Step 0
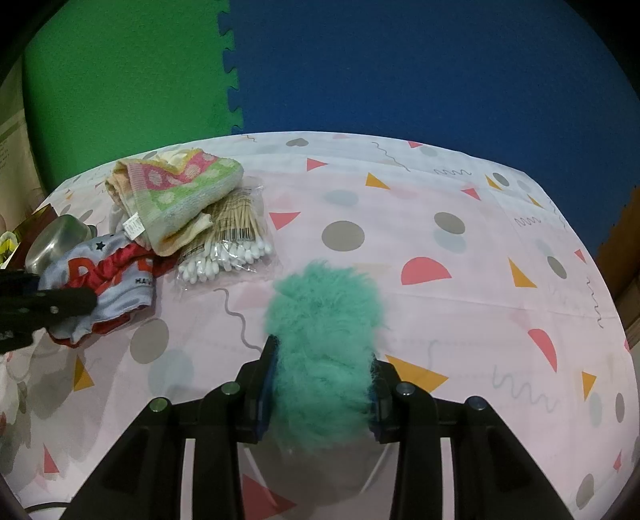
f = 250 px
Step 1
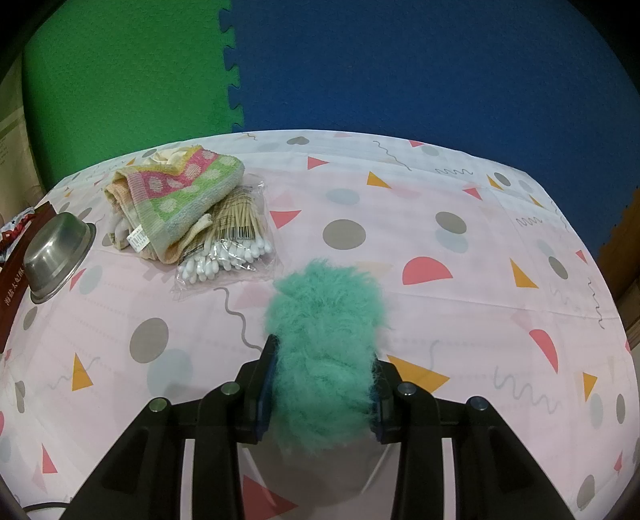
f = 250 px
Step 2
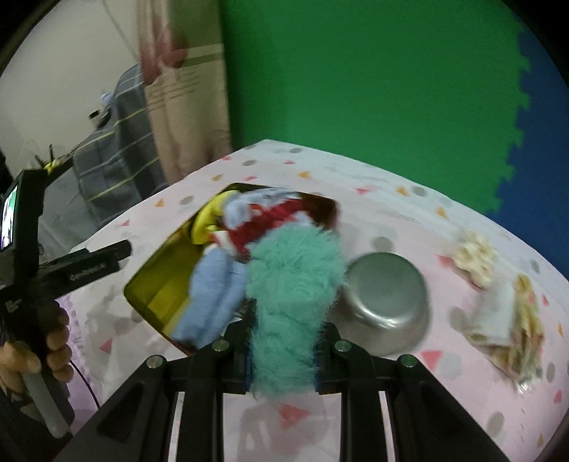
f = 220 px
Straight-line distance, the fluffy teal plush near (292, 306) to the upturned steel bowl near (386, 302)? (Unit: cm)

11.6 cm

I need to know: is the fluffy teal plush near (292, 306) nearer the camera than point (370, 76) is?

Yes

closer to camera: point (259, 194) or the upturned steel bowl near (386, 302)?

The upturned steel bowl near (386, 302)

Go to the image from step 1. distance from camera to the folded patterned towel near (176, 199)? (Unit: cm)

14.8 cm

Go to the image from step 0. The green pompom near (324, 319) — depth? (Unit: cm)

10.6 cm

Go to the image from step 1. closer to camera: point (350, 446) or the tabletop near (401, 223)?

Point (350, 446)

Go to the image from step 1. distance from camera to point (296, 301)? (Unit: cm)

11.4 cm

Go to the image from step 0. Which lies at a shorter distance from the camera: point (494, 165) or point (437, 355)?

Point (437, 355)

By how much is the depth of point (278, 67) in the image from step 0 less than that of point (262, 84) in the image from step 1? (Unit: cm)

4.3 cm

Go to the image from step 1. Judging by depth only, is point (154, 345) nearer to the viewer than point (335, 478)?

No

